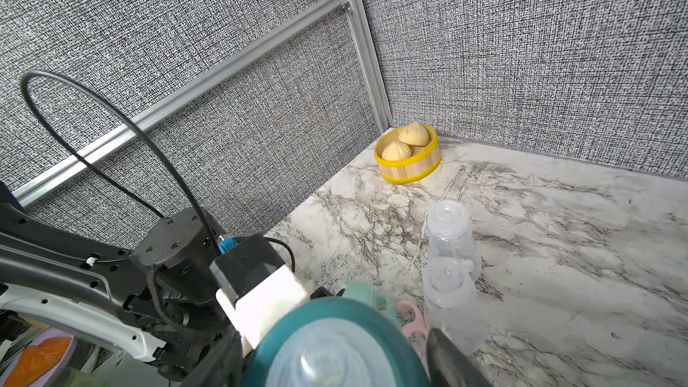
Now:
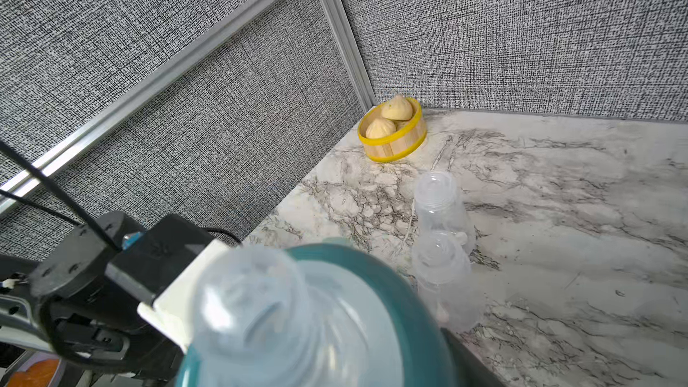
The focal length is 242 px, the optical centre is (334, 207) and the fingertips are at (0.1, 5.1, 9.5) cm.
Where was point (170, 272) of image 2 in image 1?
[250, 281]
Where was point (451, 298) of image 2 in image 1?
[455, 322]
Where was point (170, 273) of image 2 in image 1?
[250, 282]
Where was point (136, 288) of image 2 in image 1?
[227, 287]
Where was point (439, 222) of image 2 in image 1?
[448, 249]
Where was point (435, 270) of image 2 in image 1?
[444, 294]
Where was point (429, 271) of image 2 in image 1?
[438, 295]
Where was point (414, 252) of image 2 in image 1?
[425, 276]
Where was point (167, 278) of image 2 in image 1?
[247, 286]
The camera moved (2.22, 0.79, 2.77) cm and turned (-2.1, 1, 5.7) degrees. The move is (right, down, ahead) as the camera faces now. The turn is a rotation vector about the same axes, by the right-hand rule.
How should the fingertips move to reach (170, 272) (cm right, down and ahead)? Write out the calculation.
Match in image 1: (250, 281)
Lens distortion: small
Without the rotation = (250, 281) rotated by (2.1, -1, -5.7) degrees = (254, 280)
Disparity in x = 254 - 170 = 84 px
Pixels from centre = 254 - 334 = -80 px
Depth = (focal length × move right - pixels from centre × move ahead) / disparity = (242 × 2.22 - (-80) × 2.77) / 84 = (537.24 - (-221.6)) / 84 = 758.84 / 84 = 9.0 cm
Right of the camera ≈ -6.1 cm
Down from the camera ≈ 2.2 cm
From the fingertips = (right, down, depth) - fingertips = (-6.1, 2.2, 9.0) - (0.1, 5.1, 9.5) = (-6.2, -2.9, -0.5) cm
Between the fingers? no
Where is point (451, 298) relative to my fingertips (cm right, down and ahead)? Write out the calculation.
Match in image 1: (455, 322)
Lens distortion: small
Without the rotation = (455, 322) rotated by (2.1, -1, -5.7) degrees = (458, 298)
Disparity in x = 458 - 451 = 7 px, too small to triangulate
Depth ≈ 26.1 cm
Right of the camera ≈ 12.6 cm
Down from the camera ≈ 9.1 cm
From the fingertips = (right, down, depth) - fingertips = (12.6, 9.1, 26.1) - (0.1, 5.1, 9.5) = (12.5, 4.0, 16.6) cm
Between the fingers? no
